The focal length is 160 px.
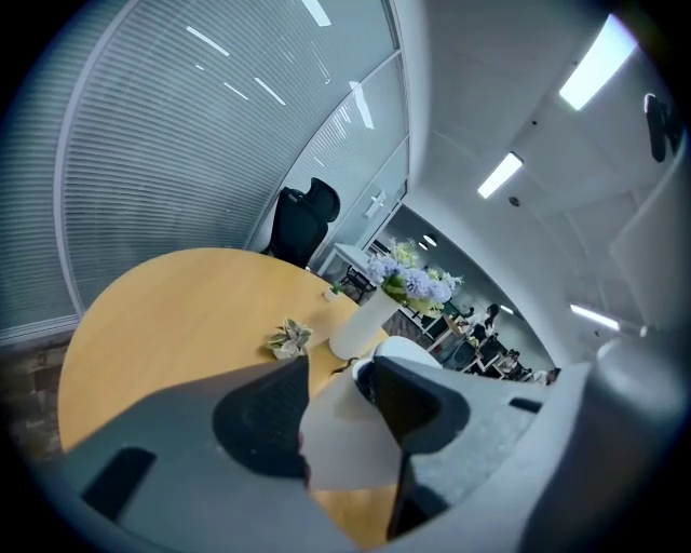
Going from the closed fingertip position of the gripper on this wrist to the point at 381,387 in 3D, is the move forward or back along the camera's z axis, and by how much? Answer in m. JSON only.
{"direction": "back", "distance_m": 0.023}

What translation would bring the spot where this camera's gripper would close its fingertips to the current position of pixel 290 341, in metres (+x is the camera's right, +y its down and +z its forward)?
(-0.118, 0.081, 0.198)

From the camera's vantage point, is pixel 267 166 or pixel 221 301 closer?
pixel 221 301

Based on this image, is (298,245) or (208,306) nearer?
(208,306)

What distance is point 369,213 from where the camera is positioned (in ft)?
8.053

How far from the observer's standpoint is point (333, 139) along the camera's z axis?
3.074 ft

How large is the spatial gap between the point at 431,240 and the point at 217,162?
4.651 metres

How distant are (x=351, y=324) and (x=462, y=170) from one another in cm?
375.2

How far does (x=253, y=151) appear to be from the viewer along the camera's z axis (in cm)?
64.0

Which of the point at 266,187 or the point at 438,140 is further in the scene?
the point at 438,140

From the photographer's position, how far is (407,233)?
4333mm

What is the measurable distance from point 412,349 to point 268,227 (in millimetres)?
1209

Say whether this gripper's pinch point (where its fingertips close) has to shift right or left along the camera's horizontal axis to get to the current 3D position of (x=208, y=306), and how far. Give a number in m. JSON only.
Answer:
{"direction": "left", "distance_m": 0.322}

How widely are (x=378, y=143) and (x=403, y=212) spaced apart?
323.6cm

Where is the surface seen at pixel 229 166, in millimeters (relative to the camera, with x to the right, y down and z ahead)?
(-564, -535, 605)

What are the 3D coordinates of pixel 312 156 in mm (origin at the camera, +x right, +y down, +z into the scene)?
(-215, -801, 928)

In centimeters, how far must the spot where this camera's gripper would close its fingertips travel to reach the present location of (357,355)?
40.0

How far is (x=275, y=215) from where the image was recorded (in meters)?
0.959

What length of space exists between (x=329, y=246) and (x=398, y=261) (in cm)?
189.3

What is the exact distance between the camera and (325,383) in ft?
1.127

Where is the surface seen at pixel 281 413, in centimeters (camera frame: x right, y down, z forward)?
(-3.2, 7.0, 6.5)

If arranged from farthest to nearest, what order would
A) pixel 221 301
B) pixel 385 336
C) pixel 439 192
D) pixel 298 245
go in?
1. pixel 439 192
2. pixel 298 245
3. pixel 385 336
4. pixel 221 301

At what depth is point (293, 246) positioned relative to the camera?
871mm

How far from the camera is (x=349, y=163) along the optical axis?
1.262m

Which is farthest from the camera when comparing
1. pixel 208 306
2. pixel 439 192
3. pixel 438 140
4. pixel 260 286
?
pixel 439 192

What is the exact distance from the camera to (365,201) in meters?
2.059

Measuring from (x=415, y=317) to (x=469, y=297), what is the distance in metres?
1.725
